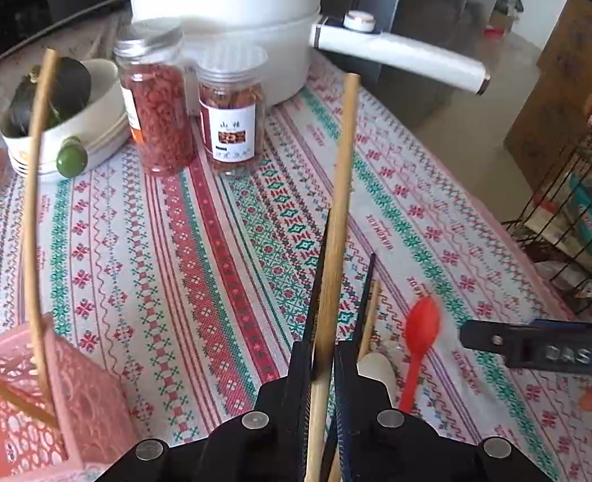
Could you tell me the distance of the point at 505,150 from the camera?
0.98 meters

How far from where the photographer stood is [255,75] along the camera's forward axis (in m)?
0.25

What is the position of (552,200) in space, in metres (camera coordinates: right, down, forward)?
(0.376, -0.068, 0.406)

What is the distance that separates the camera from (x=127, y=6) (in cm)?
42.4

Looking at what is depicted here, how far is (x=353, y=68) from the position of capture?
537 mm

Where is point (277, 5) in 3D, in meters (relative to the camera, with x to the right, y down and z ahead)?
(-0.022, -0.227, 0.278)

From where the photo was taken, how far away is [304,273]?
0.900 ft

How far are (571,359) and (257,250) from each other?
0.782 feet

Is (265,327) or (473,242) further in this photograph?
(473,242)

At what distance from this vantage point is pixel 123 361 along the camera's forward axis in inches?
8.63

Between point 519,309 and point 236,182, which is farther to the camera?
point 236,182

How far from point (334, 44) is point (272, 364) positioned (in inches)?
13.24

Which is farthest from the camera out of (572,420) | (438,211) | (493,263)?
(438,211)

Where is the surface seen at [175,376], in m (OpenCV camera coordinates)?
(-0.085, 0.092, 0.217)

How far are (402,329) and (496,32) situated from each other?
8.478 ft

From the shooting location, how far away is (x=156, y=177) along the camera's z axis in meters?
0.33

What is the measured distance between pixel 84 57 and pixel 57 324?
437 millimetres

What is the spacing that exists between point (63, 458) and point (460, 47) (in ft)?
3.75

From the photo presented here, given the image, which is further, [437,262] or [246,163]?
[246,163]

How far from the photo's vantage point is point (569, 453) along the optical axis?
6.79 inches

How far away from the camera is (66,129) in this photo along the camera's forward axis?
259 millimetres

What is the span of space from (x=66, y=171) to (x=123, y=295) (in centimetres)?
12.2

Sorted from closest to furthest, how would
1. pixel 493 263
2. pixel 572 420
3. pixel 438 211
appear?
pixel 572 420 → pixel 493 263 → pixel 438 211
